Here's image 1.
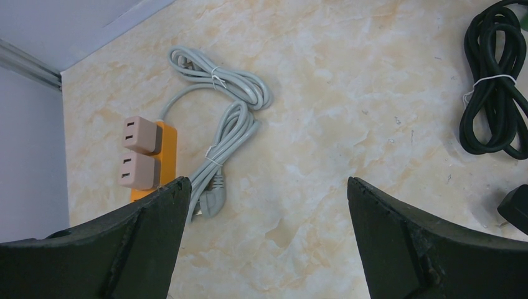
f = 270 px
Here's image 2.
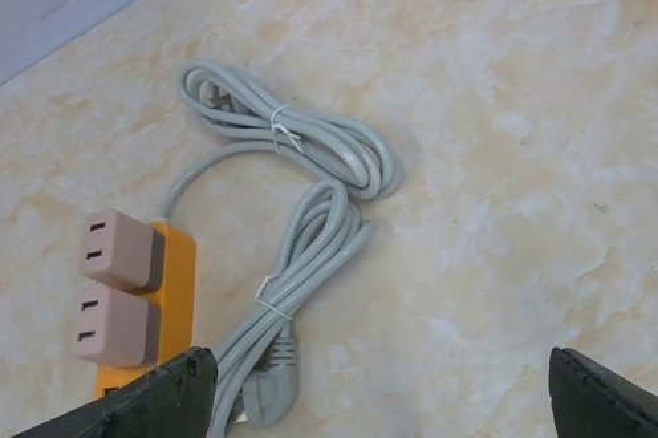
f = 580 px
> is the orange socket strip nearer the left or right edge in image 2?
Left.
